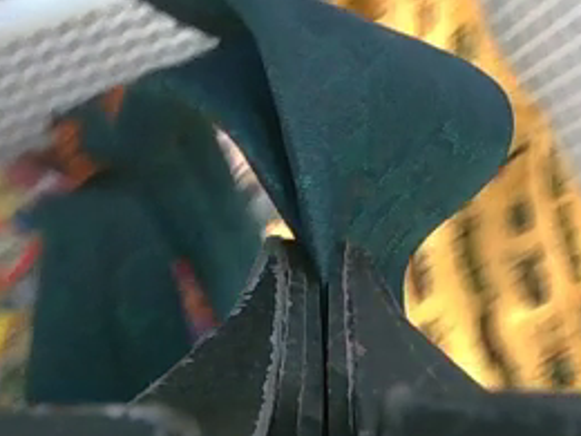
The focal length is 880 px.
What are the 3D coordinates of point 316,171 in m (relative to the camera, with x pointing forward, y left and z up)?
(0.144, -0.004, 0.008)

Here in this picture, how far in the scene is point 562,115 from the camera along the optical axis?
0.381m

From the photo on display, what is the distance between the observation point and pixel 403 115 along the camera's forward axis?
17.1 cm

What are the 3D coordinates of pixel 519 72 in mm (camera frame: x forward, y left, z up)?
(393, -105, 66)

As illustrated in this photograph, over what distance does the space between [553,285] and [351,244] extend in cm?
23.3

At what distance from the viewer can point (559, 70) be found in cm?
37.1

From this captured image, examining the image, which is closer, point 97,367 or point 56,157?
point 97,367

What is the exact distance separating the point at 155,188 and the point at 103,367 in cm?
7.8

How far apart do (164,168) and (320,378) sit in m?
0.300

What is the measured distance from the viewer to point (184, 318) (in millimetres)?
357

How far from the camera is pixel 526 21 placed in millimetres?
376

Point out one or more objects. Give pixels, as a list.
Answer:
- yellow-orange patterned tie (490,197)

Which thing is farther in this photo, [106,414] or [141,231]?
[141,231]

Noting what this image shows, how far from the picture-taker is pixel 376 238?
0.524 ft

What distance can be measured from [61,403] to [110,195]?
87 mm

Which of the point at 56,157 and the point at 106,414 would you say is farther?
the point at 56,157

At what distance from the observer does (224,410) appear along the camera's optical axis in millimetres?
80

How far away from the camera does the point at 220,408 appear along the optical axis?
8.1 cm
